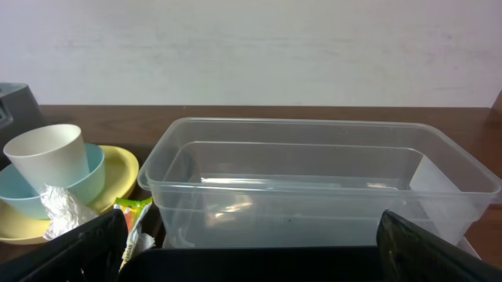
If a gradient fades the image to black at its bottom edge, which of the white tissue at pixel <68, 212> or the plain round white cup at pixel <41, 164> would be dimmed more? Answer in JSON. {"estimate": "the white tissue"}
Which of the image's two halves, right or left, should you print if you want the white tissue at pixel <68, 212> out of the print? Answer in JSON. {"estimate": "right"}
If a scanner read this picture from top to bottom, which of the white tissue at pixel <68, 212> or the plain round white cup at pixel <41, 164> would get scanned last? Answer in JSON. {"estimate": "the white tissue"}
